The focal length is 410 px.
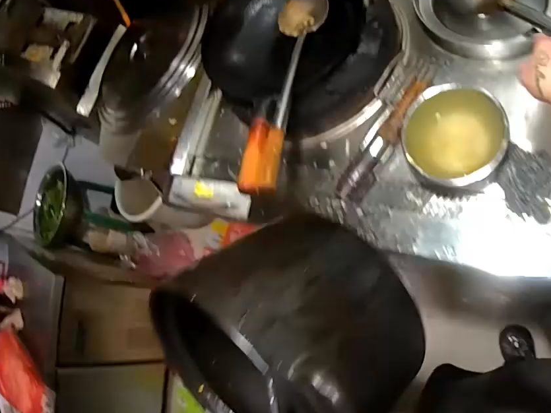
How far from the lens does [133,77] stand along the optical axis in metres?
1.375

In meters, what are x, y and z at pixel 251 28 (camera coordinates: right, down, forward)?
(-0.077, -0.410, 0.892)

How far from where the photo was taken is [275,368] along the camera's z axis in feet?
0.762

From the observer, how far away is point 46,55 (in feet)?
4.571

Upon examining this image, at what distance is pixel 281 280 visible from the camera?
27.3cm

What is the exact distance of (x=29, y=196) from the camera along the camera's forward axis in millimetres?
1948

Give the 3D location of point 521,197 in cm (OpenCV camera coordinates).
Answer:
(39.3, -1.7, 57.0)

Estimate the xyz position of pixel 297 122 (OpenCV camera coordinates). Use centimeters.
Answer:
(4.0, -16.6, 80.2)

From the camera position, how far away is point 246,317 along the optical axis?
0.248 metres

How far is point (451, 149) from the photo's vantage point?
24.71 inches

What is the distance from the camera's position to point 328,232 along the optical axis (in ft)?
1.077

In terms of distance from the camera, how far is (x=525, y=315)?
1.393 meters
